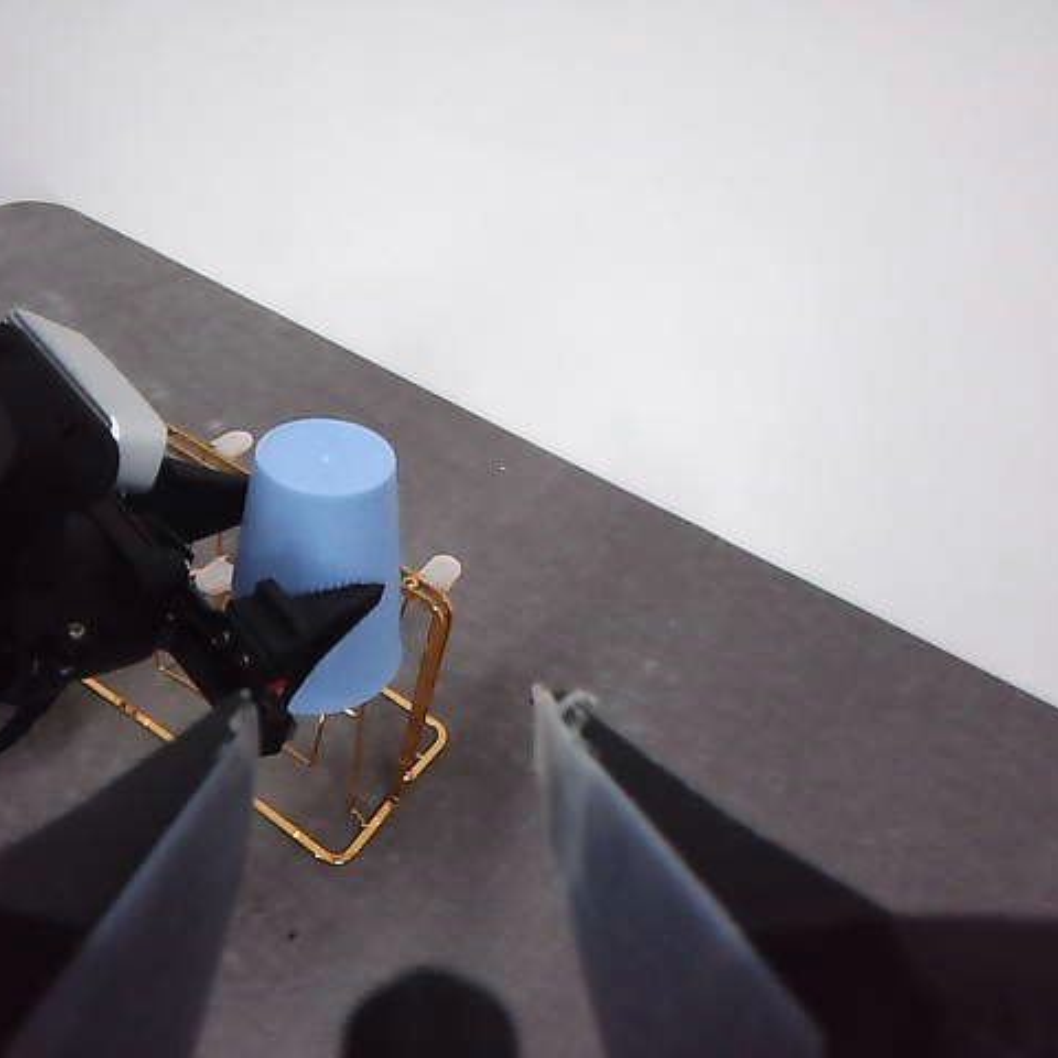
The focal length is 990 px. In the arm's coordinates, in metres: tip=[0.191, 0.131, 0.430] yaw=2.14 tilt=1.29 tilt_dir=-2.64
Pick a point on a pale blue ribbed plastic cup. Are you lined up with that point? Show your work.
Pale blue ribbed plastic cup: pixel (322, 490)
Going straight down, the gripper lands: below the image
Error right in the image: about -0.008 m
Error up in the image: about 0.196 m
Image right, in the arm's axes = (cos(yaw), sin(yaw)) = (cos(2.14), sin(2.14)) = (-0.539, 0.842)
Image up, in the arm's axes = (-sin(yaw), cos(yaw)) = (-0.842, -0.539)
Move = error right * image right + error up * image up = -0.008 * (-0.539, 0.842) + 0.196 * (-0.842, -0.539) = (-0.161, -0.112) m
Goal = tip + move = (0.191, 0.131) + (-0.161, -0.112) = (0.030, 0.019) m
Distance to move = sqrt((-0.161)^2 + (-0.112)^2) = 0.196 m
Lined up (within 0.02 m)? 0.196 >= 0.02, so no
